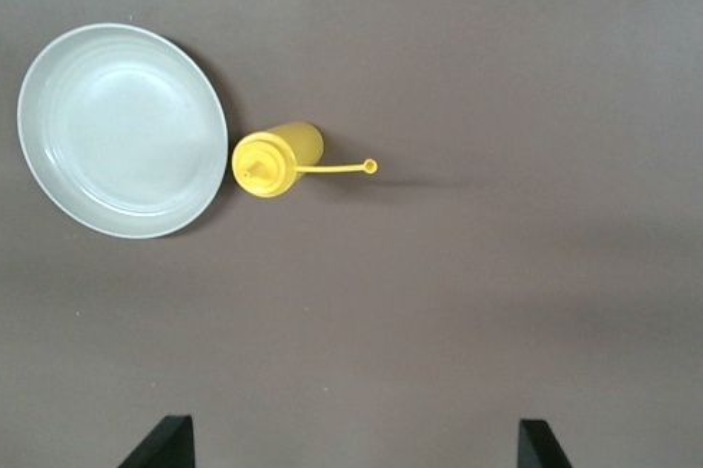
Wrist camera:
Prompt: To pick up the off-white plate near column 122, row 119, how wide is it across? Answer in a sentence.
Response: It's about 19.9 cm across.

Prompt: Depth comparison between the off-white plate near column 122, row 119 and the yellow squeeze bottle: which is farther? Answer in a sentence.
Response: The off-white plate is further.

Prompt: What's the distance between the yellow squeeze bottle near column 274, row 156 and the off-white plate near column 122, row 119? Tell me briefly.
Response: 23.1 cm

